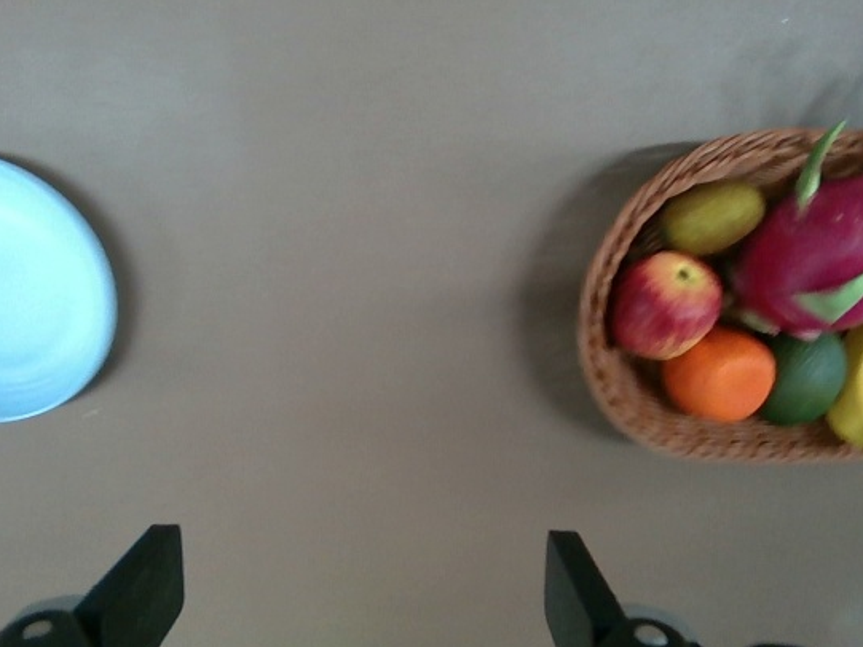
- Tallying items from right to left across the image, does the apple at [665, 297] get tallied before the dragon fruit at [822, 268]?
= no
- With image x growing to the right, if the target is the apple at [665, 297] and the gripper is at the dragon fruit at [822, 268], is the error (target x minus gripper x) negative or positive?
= negative
